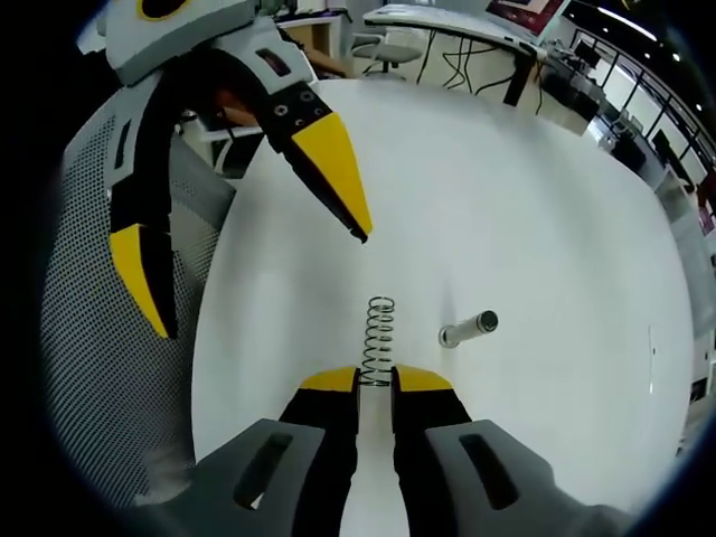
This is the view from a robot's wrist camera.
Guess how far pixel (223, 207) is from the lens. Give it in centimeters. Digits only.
20.2
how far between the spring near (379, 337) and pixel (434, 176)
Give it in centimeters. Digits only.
16.5
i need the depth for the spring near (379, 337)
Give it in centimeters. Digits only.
15.7
